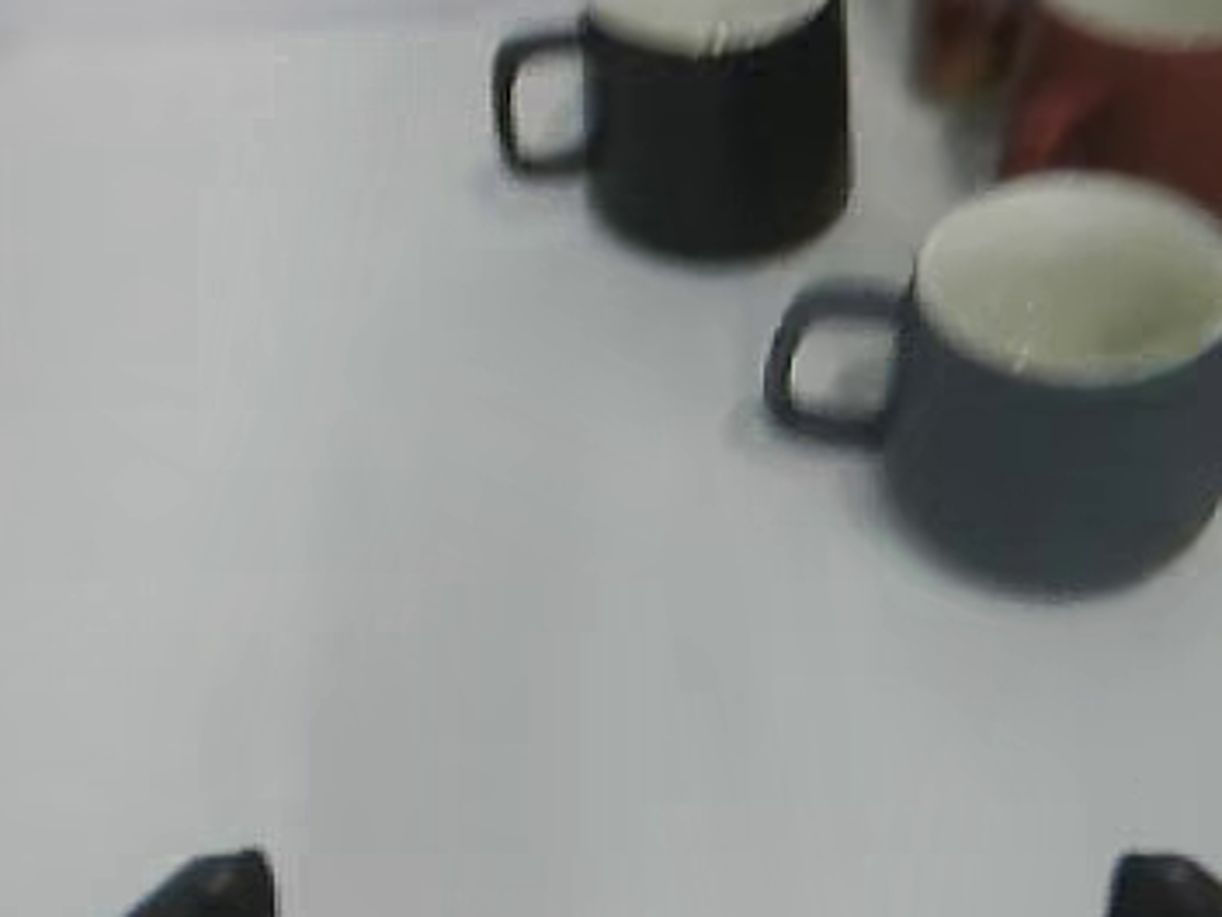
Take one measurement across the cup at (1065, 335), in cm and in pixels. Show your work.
Real size: about 10.5 cm
Endpoints: (906, 523), (1178, 203)
Apparent size = sqrt((1178 - 906)^2 + (523 - 203)^2) = 420 px
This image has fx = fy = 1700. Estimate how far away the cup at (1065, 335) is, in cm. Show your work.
Distance from the camera = focal length * real size / apparent size = 1700 * 10.5 / 420 = 42.5 cm
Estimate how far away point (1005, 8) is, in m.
0.573
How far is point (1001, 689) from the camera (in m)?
0.427
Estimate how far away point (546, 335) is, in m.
0.535
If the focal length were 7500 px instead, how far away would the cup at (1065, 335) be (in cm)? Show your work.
Distance from the camera = focal length * real size / apparent size = 7500 * 10.5 / 420 = 187.5 cm
